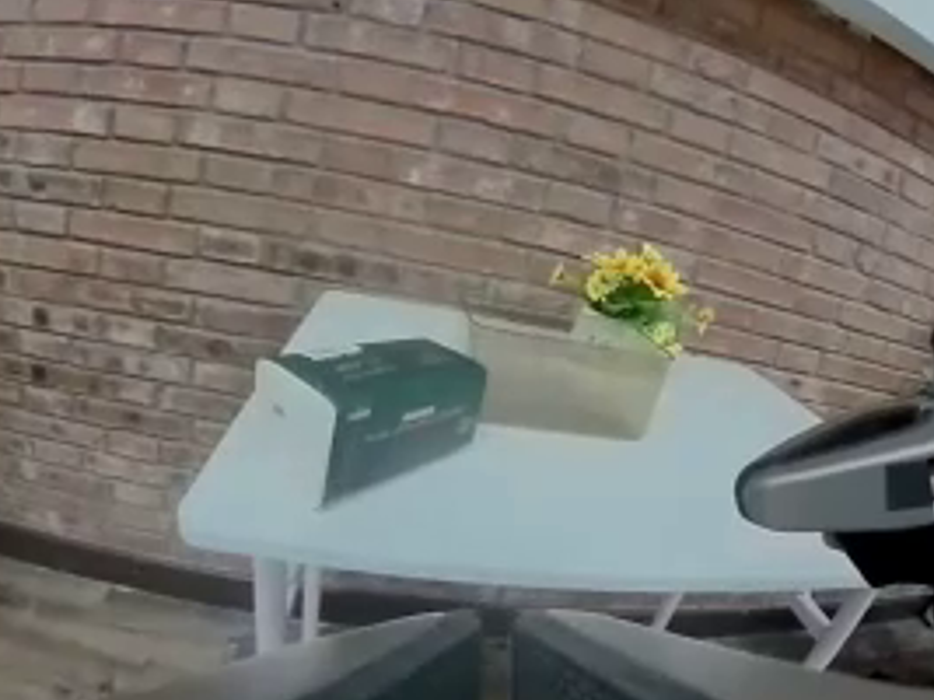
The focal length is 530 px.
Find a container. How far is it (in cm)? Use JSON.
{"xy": [550, 379], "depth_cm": 52.0}
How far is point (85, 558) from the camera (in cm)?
95.3
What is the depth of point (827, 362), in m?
1.050
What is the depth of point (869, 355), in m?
1.064
